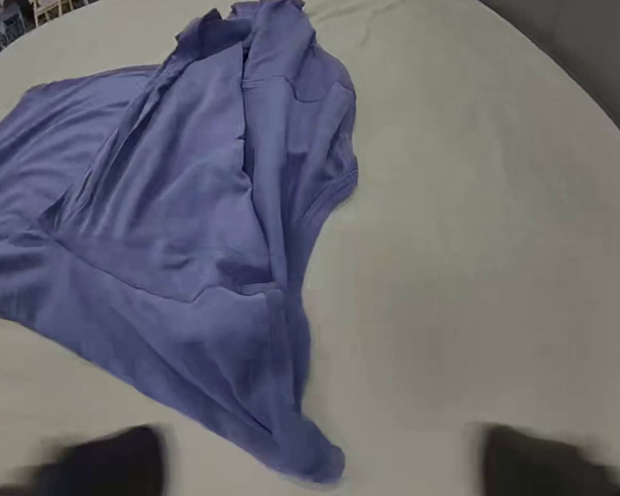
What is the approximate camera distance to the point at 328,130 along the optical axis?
244 millimetres

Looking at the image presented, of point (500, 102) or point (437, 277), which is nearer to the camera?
point (437, 277)

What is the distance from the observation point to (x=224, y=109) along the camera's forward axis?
265 millimetres

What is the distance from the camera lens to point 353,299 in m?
0.183

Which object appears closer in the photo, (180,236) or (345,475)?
(345,475)

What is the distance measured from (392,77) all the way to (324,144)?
0.571 feet

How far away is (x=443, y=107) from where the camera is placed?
0.973 feet

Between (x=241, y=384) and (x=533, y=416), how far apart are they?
18.4 cm

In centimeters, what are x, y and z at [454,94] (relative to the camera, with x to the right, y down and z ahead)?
(16.6, -18.5, 31.7)

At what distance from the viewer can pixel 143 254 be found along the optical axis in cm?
19.2

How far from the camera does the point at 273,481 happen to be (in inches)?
5.27

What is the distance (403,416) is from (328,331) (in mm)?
65

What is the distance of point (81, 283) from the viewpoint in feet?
0.596

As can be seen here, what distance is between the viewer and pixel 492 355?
16.6cm

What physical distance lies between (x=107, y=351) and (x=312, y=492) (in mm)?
147

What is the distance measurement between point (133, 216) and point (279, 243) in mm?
113

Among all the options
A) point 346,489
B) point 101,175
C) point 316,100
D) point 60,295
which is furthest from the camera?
point 316,100

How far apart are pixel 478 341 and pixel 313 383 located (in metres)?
0.106

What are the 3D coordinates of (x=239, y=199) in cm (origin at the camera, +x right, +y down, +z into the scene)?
(-4.8, -3.4, 21.0)

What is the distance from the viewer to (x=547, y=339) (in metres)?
0.171

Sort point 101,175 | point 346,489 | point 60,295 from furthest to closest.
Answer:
point 101,175
point 60,295
point 346,489

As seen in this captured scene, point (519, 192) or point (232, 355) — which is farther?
point (519, 192)

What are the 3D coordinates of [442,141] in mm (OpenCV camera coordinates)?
(121, -102, 265)
